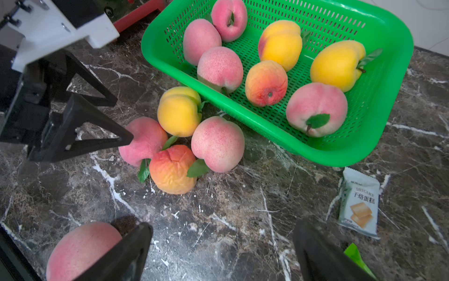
> Starting from the bright green perforated plastic basket near <343, 20>, which way in the image do you go to reach the pale packet near <360, 187>: up or down?
Down
> Judging by the image, which way, down or up, should the pink peach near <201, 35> go to reach the pale packet near <360, 187>?
Down
> Moving left or right — which one takes the gripper away from the pale packet near <360, 187>?
Left
> The pale packet near <360, 187> doesn't move. Which way, right or left, does the pink peach need to travel in the image to reach it?
Right
